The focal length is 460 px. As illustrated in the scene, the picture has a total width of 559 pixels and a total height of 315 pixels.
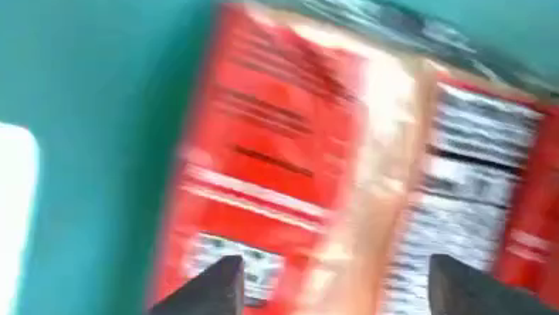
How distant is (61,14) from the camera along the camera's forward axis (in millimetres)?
192

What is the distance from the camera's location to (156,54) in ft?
0.620

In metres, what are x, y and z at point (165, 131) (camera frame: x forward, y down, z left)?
(0.190, -0.010, 0.046)

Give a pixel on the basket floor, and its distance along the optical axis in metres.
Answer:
[19, 34], 0.195 metres

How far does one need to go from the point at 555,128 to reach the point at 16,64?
215 millimetres

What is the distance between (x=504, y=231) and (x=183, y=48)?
14.5 cm

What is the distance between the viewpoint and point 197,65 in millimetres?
187

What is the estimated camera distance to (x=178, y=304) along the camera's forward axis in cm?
7.6

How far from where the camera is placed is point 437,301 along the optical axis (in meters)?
0.097

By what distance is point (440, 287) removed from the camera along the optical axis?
0.096 meters

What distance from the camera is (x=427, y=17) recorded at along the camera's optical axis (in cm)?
17.6

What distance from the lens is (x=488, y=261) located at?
0.569 ft

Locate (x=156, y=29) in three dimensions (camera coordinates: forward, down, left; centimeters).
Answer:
(18.9, -5.1, 4.8)

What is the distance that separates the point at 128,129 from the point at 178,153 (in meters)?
0.023

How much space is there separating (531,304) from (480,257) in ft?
0.345

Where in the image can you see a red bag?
(301, 163)
